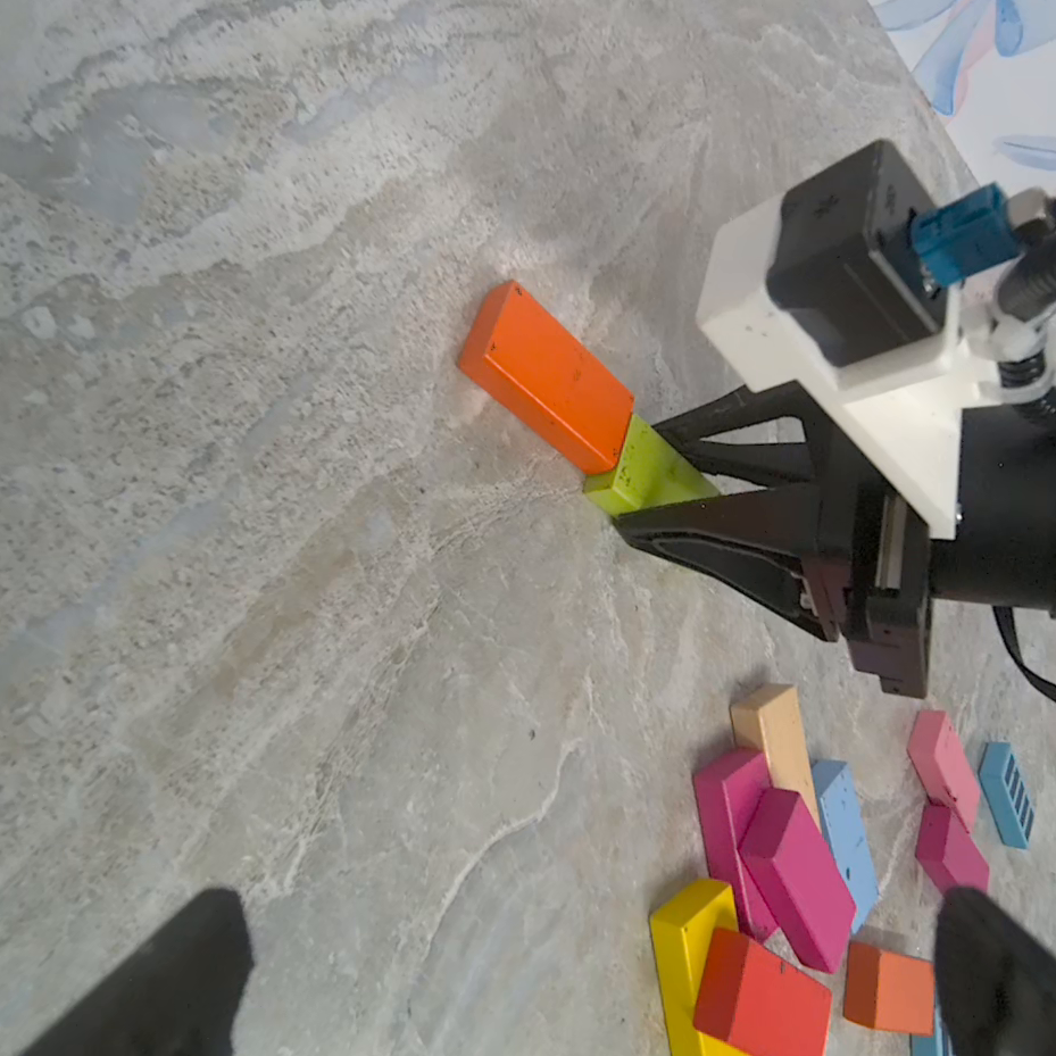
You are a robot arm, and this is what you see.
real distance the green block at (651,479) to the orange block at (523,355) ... 7 cm
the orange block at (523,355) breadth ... 3 cm
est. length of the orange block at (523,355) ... 6 cm
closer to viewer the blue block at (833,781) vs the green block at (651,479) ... the green block
